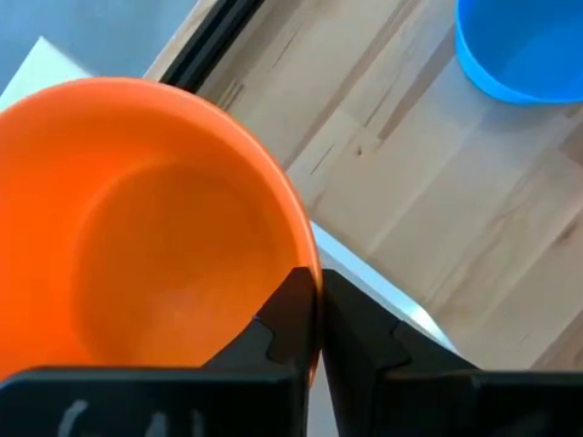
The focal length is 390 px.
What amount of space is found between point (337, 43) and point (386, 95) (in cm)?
5.3

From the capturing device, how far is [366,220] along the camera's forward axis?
288mm

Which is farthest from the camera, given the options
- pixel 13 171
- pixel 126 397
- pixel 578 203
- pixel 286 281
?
pixel 578 203

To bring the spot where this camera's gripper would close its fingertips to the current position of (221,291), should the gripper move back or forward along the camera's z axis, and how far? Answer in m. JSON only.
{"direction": "forward", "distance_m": 0.031}

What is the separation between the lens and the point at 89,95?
0.108 metres

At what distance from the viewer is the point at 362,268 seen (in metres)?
0.287

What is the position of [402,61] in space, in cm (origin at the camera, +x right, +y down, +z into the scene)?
(7.9, -11.3, 28.3)

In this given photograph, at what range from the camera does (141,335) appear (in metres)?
0.144

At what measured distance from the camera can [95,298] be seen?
145 millimetres

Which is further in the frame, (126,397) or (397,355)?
(397,355)

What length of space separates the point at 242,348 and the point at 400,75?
26.7 cm

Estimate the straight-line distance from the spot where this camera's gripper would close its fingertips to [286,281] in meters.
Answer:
0.018

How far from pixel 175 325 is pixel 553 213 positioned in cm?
26.0

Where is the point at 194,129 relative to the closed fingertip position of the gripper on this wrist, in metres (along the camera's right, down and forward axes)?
(-0.037, -0.046, 0.006)

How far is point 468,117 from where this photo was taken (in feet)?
0.910

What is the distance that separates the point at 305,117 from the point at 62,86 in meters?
0.205

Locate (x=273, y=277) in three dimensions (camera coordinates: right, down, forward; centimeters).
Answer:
(-0.6, 2.1, 13.8)

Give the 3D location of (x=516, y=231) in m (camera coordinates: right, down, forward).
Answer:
(0.156, 0.009, 0.274)

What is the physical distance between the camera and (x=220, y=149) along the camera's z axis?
4.79 inches

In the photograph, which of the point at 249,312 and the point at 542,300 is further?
the point at 542,300

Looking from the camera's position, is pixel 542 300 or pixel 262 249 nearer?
pixel 262 249

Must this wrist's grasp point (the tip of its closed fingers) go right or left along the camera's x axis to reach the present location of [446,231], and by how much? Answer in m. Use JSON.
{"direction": "right", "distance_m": 0.102}

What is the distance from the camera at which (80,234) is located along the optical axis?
0.471 ft

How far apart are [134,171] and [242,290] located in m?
0.058

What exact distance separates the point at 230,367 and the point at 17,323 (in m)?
0.114

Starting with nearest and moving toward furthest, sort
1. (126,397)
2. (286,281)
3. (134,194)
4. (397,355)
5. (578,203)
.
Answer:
(126,397), (397,355), (286,281), (134,194), (578,203)

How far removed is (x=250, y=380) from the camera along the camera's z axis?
0.111 feet
